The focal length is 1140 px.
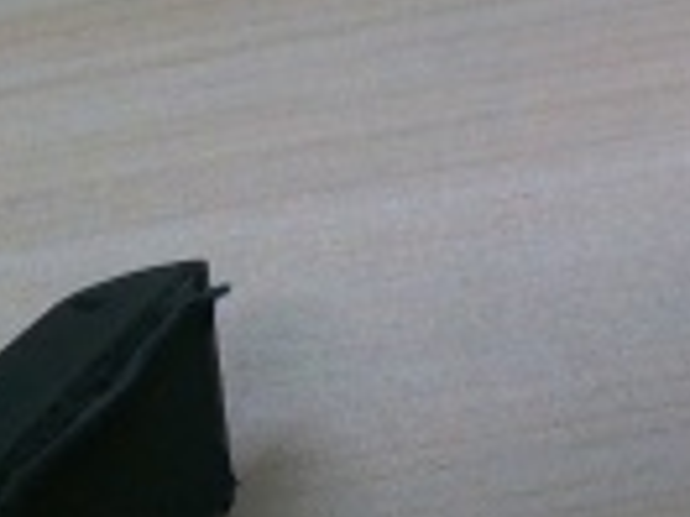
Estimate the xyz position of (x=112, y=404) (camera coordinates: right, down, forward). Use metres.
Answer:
(-0.014, 0.009, 0.076)

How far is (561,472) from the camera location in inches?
4.05

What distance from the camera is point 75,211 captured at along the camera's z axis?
0.13m

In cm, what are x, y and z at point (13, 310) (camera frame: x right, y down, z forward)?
(-3.2, 0.5, 12.2)

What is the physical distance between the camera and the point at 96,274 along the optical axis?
4.80 inches

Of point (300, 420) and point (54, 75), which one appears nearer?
point (300, 420)

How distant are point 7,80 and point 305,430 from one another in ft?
0.18

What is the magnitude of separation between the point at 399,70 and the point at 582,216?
2.8 cm

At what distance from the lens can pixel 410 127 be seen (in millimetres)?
124

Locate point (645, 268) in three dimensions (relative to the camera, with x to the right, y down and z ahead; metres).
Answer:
(0.030, 0.001, 0.112)

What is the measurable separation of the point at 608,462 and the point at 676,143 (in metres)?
0.04

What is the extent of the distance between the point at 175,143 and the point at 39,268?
0.02 metres

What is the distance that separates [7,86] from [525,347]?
0.07 m

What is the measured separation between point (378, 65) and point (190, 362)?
0.178 feet

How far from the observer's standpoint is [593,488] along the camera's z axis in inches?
4.01

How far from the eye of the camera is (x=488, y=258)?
115 mm

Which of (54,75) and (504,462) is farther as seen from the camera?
(54,75)

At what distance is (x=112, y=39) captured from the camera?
13.7cm

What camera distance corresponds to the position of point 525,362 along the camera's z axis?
0.11 m

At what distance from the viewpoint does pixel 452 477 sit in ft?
0.34
